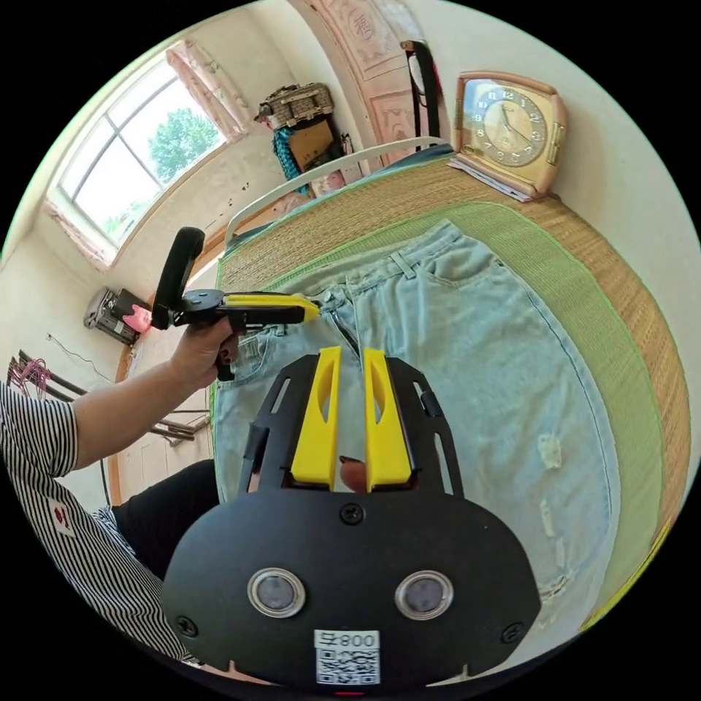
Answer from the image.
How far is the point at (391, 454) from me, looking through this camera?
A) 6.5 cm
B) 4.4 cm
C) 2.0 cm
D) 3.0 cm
A)
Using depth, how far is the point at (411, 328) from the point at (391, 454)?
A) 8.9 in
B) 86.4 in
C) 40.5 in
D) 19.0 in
A)
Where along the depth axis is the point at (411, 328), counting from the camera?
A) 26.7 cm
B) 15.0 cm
A)
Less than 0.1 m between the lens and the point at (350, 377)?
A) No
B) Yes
A)
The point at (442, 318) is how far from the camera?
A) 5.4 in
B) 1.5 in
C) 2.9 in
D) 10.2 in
D)
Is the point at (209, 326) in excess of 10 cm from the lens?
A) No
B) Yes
B)
